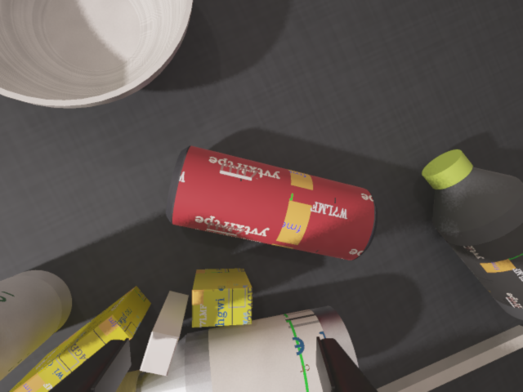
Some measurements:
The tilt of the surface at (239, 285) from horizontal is 88°.
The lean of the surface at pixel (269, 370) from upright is 63°.
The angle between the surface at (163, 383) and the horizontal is 50°.
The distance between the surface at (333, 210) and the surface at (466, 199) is 101 mm.
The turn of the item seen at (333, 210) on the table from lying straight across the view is 13°.
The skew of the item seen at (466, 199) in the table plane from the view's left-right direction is 47°.
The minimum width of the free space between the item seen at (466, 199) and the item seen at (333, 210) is 48 mm.
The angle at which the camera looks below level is 81°.
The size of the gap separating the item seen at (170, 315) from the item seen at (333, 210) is 52 mm.
